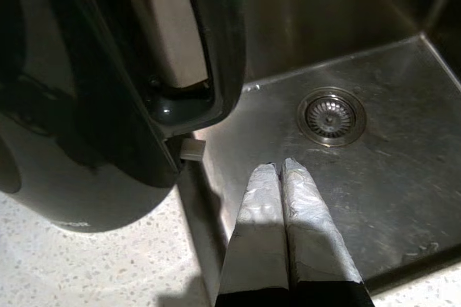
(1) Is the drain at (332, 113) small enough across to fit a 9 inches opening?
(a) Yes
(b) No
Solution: a
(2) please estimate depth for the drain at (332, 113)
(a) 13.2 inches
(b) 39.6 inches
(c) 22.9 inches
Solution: c
